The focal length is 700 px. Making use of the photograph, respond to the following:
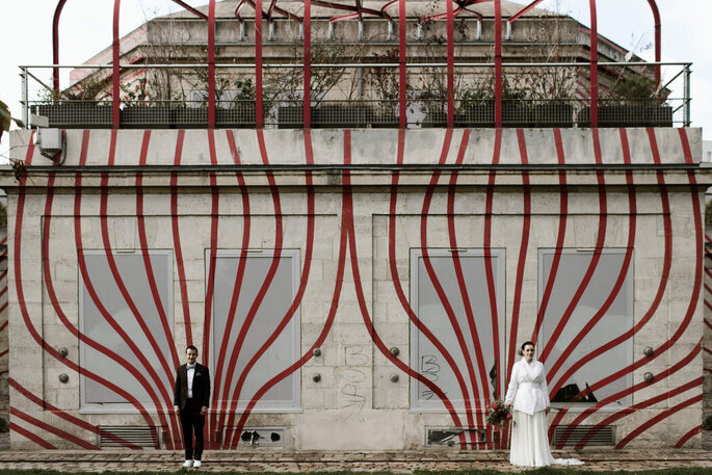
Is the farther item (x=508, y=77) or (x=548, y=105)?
(x=508, y=77)

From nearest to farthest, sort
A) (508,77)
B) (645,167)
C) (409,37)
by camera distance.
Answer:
(645,167), (508,77), (409,37)

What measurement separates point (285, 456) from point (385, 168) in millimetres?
4588

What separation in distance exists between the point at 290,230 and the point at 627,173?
17.2 ft

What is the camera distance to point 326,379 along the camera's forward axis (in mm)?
10734

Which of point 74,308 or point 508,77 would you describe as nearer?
point 74,308

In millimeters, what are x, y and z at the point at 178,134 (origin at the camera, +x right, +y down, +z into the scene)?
(-2755, -1595, 10773)

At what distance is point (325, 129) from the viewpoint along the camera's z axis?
10758 millimetres

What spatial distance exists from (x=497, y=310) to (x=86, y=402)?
21.5 ft

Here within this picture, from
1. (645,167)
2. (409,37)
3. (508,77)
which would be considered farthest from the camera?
(409,37)

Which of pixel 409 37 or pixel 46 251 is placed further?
pixel 409 37

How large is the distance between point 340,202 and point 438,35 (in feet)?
24.5

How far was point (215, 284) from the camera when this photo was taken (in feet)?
35.6

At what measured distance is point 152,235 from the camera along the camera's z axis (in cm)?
1084

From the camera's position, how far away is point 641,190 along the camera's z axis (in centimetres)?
1076

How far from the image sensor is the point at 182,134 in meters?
10.8

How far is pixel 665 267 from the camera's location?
35.4ft

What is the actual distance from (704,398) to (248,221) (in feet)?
33.5

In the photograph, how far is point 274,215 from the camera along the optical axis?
1082 centimetres

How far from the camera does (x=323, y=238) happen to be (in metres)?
10.8

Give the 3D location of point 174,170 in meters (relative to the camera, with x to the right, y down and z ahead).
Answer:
(-2.79, -1.02, 10.68)

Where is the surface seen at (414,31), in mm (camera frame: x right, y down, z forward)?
(1388, -4909, 16578)

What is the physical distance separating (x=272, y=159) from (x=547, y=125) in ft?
14.3
